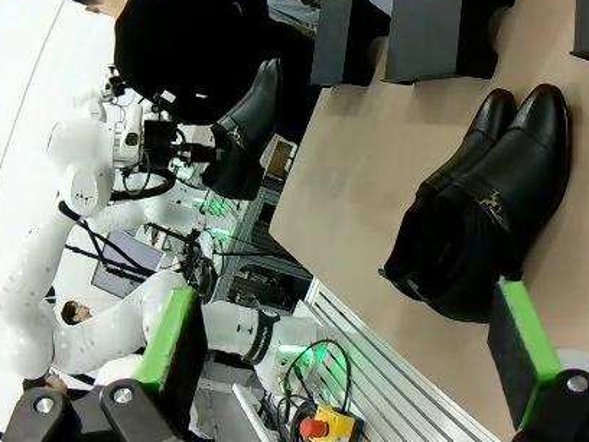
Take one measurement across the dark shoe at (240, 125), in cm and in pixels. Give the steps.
True size: about 10.0 cm
Edges: (220, 120), (272, 134)
Size in the image = sqrt((272 - 220)^2 + (134 - 120)^2) = 54 px
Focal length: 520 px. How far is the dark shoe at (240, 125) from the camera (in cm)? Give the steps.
Depth = focal length * true size / size in the image = 520 * 10.0 / 54 = 96.3 cm
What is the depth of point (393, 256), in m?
0.590
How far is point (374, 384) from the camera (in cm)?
90.6
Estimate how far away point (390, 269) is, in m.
0.583
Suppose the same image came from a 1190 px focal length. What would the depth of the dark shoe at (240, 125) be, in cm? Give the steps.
Depth = focal length * true size / size in the image = 1190 * 10.0 / 54 = 220.4 cm
